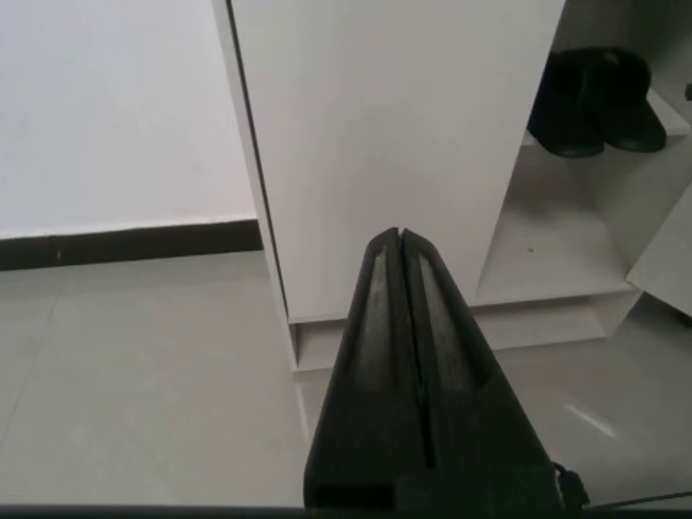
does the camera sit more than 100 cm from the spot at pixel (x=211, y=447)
Nope.
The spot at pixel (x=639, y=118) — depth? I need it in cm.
45.8
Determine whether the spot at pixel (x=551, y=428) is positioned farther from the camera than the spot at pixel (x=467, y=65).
Yep.
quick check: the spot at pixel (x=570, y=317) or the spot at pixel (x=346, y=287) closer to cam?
spot at pixel (x=346, y=287)
